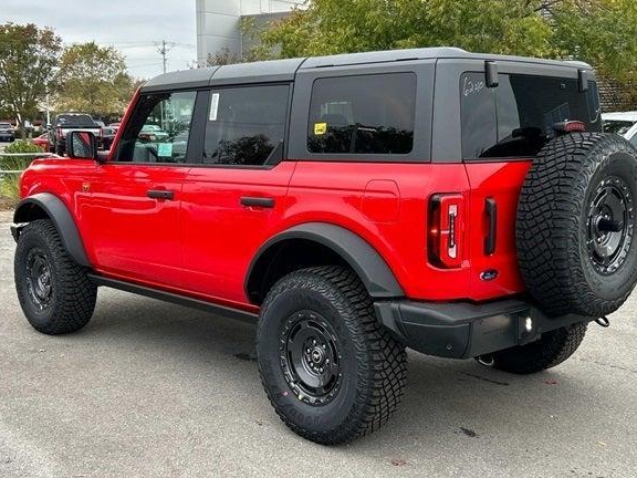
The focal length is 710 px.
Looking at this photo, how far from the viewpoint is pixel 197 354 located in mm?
5208

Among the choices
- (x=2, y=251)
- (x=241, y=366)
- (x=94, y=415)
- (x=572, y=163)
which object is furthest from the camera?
(x=2, y=251)

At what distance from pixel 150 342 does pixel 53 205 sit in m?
1.28

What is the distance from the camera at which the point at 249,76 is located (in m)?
4.23

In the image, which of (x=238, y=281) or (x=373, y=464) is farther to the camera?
(x=238, y=281)

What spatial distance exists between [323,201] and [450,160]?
2.30ft

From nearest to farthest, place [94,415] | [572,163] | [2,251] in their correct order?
[572,163] → [94,415] → [2,251]

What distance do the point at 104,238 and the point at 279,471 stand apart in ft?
7.99

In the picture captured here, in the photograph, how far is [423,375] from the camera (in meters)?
4.75

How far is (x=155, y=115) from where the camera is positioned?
4.89 m

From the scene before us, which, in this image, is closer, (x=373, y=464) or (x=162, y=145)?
(x=373, y=464)

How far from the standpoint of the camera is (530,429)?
3.89m

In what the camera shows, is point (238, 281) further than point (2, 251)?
No

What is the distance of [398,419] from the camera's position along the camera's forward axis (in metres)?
4.03

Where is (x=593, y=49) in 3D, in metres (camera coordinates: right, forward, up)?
(4.92, 12.64, 3.40)

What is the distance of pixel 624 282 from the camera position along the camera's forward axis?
3.60 meters

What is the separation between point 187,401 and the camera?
429cm

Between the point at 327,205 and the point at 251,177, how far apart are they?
25.3 inches

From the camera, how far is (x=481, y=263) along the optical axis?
3341mm

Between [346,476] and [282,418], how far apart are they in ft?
1.92

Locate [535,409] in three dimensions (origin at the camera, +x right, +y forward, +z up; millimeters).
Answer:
(1272, 4165, -1000)

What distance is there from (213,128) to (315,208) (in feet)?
3.69

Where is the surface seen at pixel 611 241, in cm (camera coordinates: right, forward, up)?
(150, 364, -1)
